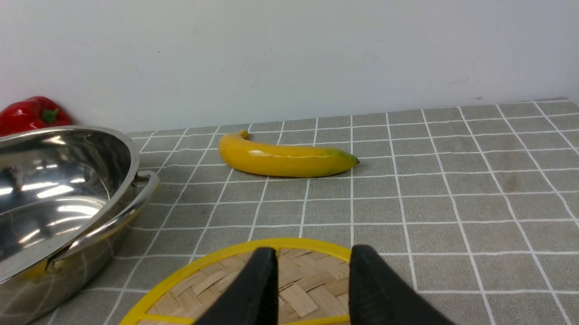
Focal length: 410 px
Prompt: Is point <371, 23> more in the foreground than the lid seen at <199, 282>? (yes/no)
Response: No

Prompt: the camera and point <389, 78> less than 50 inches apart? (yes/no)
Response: Yes

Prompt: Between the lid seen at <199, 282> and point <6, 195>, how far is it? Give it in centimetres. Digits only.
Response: 29.2

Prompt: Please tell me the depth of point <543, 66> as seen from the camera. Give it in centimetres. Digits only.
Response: 51.1

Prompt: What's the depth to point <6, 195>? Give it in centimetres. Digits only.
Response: 44.8

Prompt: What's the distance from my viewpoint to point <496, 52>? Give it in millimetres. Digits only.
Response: 505

